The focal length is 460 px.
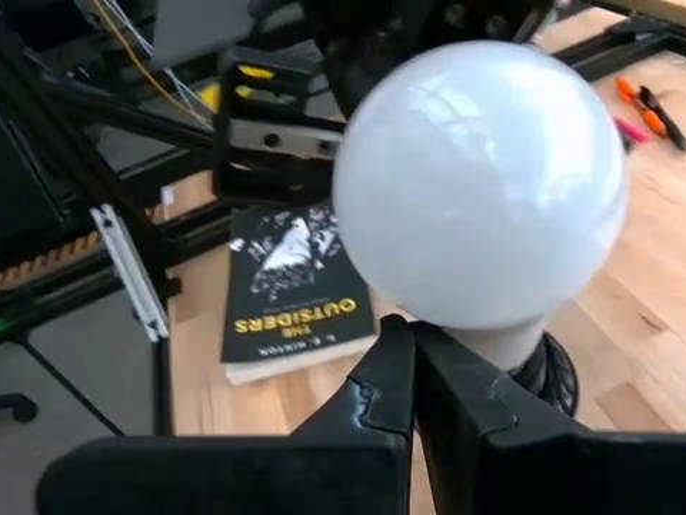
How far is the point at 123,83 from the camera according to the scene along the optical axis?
2989mm

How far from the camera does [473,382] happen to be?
0.071 meters

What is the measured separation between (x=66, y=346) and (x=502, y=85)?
6.503ft

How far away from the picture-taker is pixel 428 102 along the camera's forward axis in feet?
0.281

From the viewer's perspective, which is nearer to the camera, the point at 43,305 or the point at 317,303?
the point at 317,303

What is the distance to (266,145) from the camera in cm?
17.5

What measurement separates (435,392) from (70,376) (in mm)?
1836

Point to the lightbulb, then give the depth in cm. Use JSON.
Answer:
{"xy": [479, 186], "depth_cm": 8.1}

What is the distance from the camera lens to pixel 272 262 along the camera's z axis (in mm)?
492

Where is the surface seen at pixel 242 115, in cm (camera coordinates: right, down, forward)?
(-3.6, -5.2, 17.0)

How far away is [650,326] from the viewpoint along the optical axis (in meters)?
0.346

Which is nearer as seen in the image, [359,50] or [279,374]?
[359,50]

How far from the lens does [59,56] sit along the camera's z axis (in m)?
2.842

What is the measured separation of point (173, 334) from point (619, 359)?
1.373ft

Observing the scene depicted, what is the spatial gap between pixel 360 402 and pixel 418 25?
0.169 m

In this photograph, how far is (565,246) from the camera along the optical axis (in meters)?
0.083

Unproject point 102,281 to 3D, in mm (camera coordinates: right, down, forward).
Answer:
(-289, 28, 574)

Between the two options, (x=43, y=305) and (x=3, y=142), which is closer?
(x=43, y=305)
